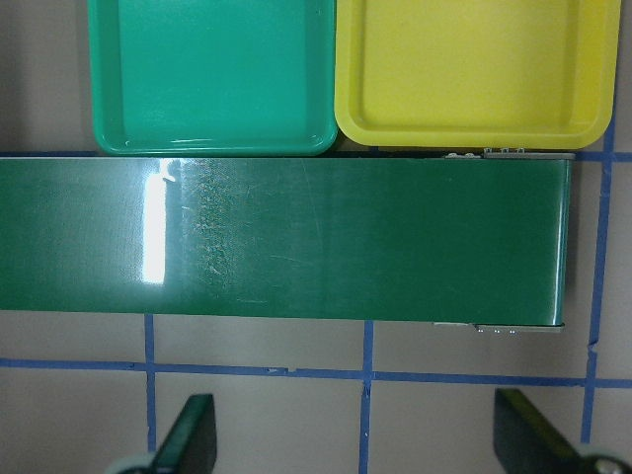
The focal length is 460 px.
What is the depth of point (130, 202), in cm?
43.6
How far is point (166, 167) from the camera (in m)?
0.431
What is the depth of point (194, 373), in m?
0.523
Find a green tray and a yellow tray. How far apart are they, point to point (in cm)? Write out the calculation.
Green tray: at (222, 78), depth ≈ 48.4 cm
Yellow tray: at (435, 73), depth ≈ 46.8 cm
Gap across the image ≈ 22.1 cm
Depth gap = 48.4 - 46.8 = 1.6 cm
Straight-line distance = sqrt(gap across the image^2 + depth gap^2) = sqrt(22.1^2 + 1.6^2) = 22.2 cm
